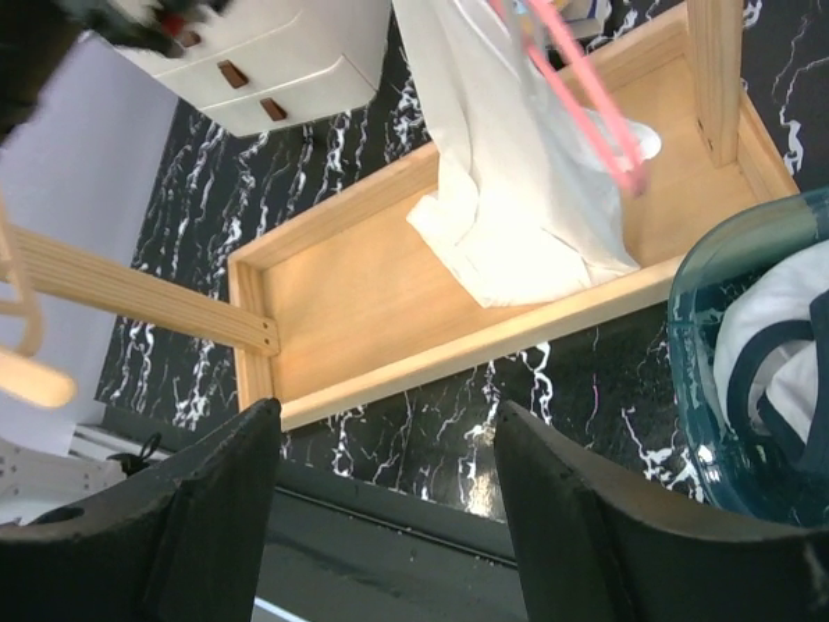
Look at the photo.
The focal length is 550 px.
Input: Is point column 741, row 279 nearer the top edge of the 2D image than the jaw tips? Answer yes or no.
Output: Yes.
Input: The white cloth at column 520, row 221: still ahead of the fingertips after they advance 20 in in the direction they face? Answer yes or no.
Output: No
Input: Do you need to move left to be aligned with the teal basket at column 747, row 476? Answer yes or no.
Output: No
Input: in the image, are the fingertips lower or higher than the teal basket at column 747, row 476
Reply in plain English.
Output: The fingertips are higher in the image.
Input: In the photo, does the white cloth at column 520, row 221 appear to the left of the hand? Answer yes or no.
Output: No
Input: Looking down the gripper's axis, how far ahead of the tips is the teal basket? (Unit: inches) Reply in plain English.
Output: The fingertips would come level with the teal basket after a forward move of 3.6 in.
